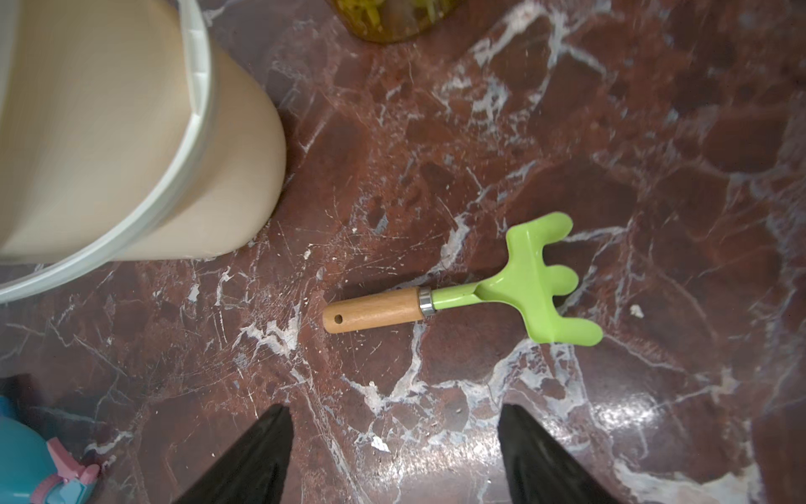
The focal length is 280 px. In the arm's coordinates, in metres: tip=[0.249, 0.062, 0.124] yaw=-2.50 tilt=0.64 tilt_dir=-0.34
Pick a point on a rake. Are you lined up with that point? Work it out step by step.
Rake: pixel (458, 301)
Going straight down, the gripper lands at: (459, 337)
Error right in the picture ≈ 0.002 m
Error up in the picture ≈ 0.026 m
Picture right, in the arm's axes = (cos(yaw), sin(yaw)) = (cos(-2.50), sin(-2.50)) = (-0.801, -0.598)
Picture up, in the arm's axes = (-sin(yaw), cos(yaw)) = (0.598, -0.801)
Move = error right * picture right + error up * picture up = 0.002 * (-0.801, -0.598) + 0.026 * (0.598, -0.801) = (0.014, -0.022) m
Target = tip + move = (0.249, 0.062) + (0.014, -0.022) = (0.263, 0.040) m
Distance to move = sqrt(0.014^2 + (-0.022)^2) = 0.026 m
Lined up (within 0.02 m)? 0.026 >= 0.02, so no
